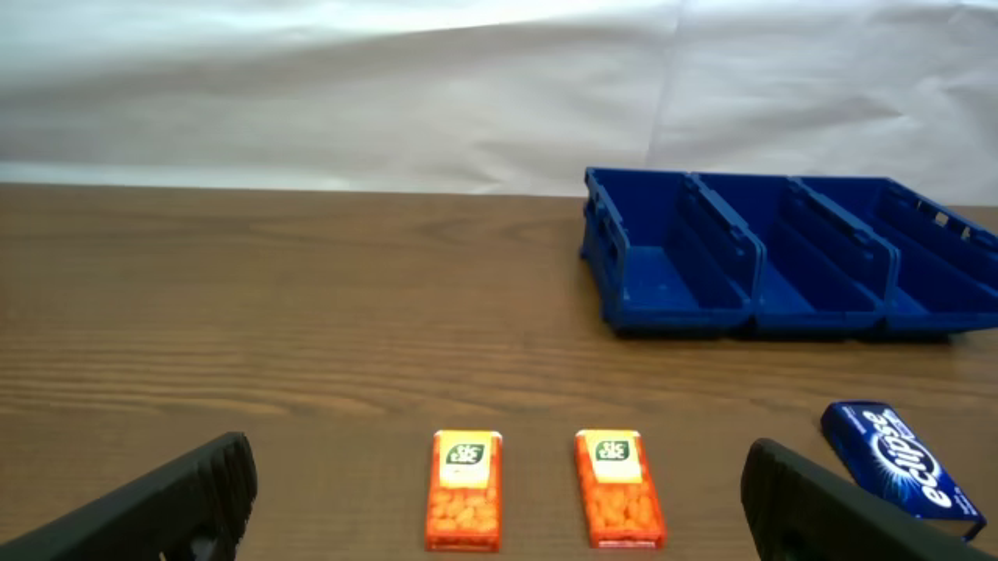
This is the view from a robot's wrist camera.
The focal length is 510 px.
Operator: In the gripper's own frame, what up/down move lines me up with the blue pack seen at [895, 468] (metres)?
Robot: In the gripper's frame, the vertical correction needed to align with the blue pack seen at [895, 468] is 0.133 m down.
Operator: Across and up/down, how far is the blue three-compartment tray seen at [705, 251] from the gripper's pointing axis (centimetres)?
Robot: Shift 15.9 cm to the right and 9.0 cm down.
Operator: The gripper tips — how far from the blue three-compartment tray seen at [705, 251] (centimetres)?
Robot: About 37.2 cm.
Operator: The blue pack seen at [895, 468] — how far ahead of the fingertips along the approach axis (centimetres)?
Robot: Roughly 13.6 cm ahead of the tips.
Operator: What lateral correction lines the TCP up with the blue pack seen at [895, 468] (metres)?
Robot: Around 0.208 m to the right.
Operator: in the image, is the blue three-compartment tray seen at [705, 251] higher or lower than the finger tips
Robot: The blue three-compartment tray seen at [705, 251] is higher in the image.
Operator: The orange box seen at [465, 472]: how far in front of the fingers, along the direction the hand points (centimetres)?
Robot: Around 12.1 cm forward.
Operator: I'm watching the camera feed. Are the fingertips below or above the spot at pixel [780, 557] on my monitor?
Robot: The fingertips appear above the spot at pixel [780, 557] in the image.
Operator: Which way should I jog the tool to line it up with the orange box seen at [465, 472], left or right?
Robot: Hmm, left.
